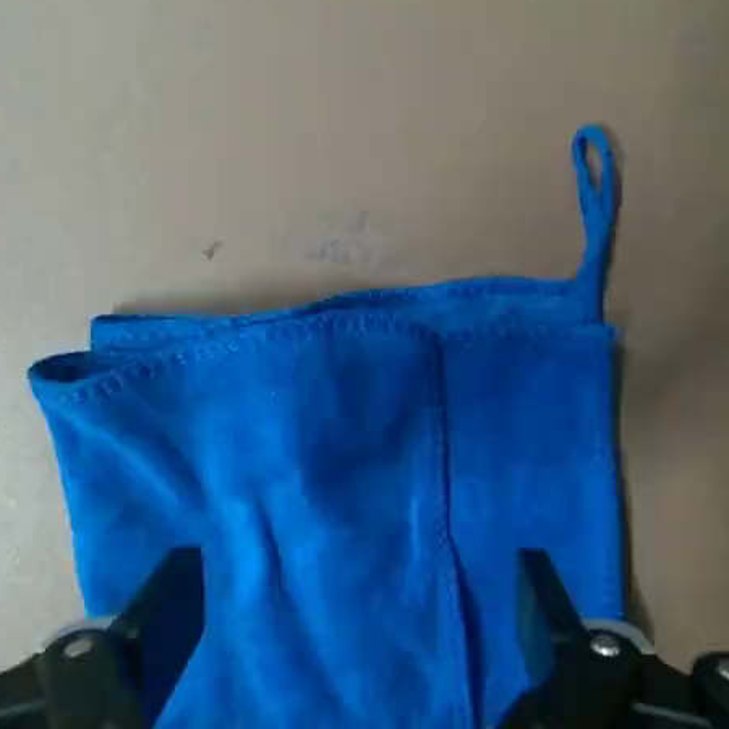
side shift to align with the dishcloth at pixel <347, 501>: 0.7 centimeters left.
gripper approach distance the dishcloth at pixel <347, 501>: 3.3 centimeters.
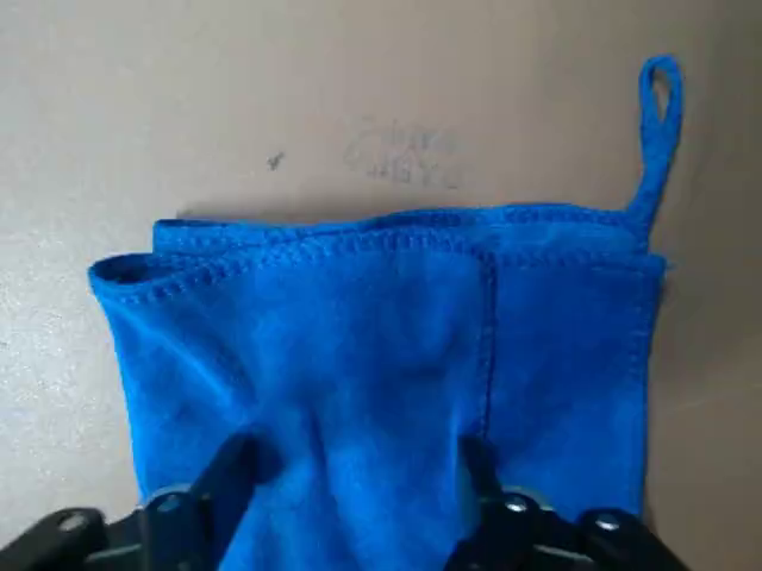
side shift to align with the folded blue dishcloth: 0.9 centimeters right.
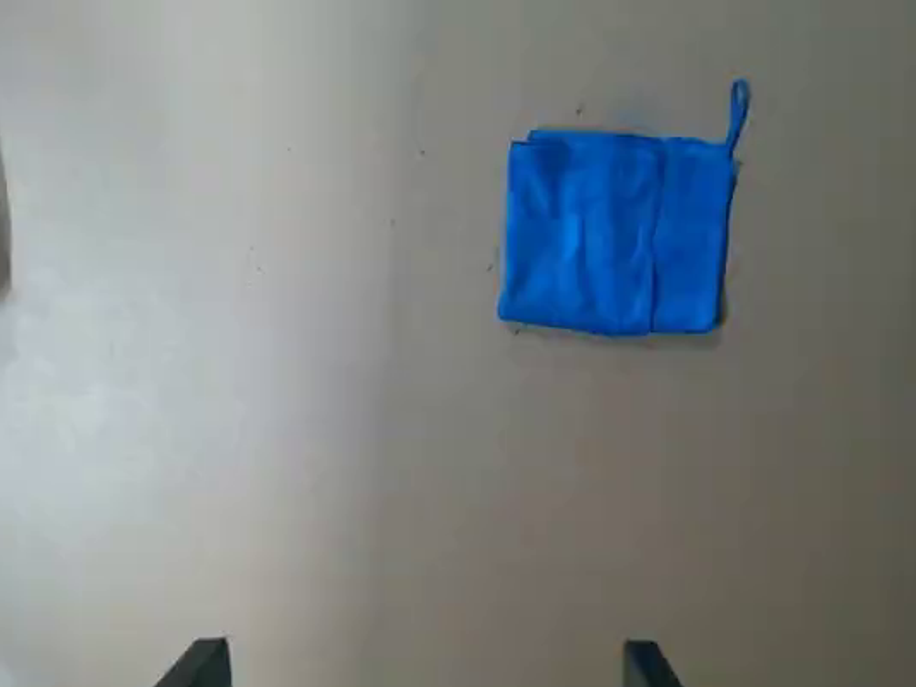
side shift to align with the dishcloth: 12.2 centimeters right.
